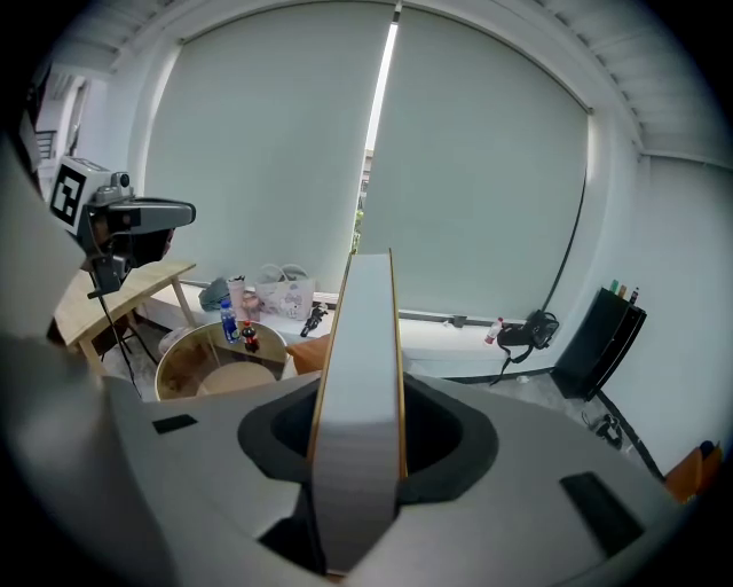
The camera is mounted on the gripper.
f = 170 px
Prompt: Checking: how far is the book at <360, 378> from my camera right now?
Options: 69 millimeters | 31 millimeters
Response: 69 millimeters

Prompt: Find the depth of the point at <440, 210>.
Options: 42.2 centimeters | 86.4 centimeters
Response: 86.4 centimeters

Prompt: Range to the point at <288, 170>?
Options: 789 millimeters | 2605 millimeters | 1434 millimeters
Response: 789 millimeters

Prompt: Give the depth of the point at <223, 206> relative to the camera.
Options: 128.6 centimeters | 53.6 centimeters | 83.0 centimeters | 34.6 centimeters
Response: 83.0 centimeters

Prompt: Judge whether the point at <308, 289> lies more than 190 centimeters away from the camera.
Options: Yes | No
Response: No

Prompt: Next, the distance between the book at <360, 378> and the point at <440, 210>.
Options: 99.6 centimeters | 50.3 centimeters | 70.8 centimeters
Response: 99.6 centimeters

